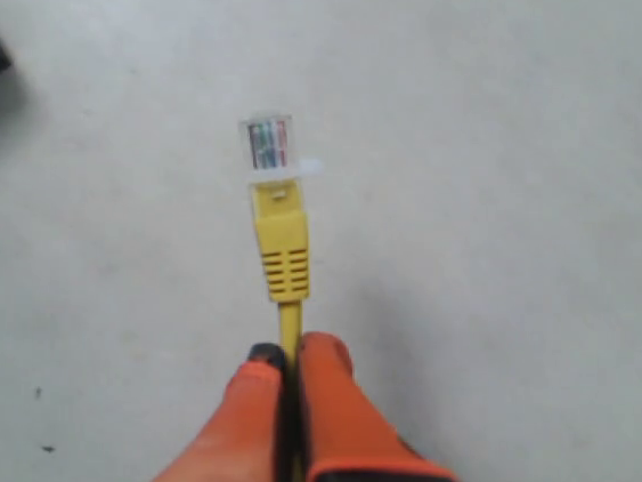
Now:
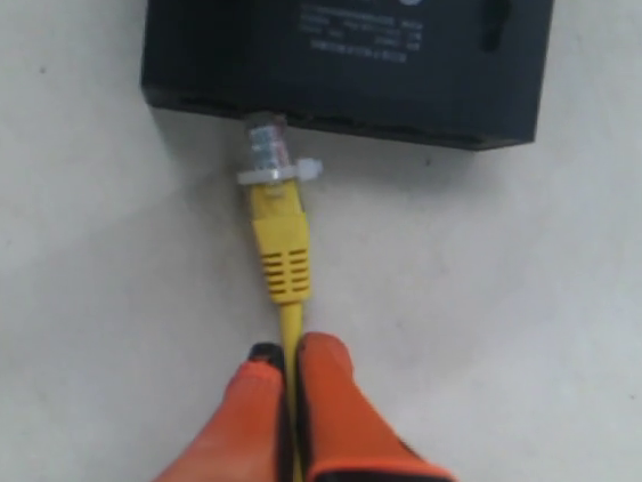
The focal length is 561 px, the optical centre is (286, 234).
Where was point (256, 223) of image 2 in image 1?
moved
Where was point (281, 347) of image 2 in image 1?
on the gripper
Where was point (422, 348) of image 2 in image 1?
[111, 272]
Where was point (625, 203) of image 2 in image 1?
[260, 114]
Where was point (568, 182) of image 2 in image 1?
[202, 110]
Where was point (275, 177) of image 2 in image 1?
moved
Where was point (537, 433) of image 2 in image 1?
[229, 322]
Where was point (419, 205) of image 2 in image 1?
[80, 161]
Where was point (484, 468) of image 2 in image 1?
[188, 359]
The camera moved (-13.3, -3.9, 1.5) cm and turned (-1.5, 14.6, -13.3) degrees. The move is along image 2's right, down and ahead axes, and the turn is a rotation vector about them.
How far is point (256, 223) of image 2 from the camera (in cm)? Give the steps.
In image 1: it moved, so can't triangulate
Depth ≈ 11.3 cm
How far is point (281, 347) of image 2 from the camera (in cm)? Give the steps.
In image 1: it moves with the camera, so can't triangulate
Depth ≈ 11.3 cm
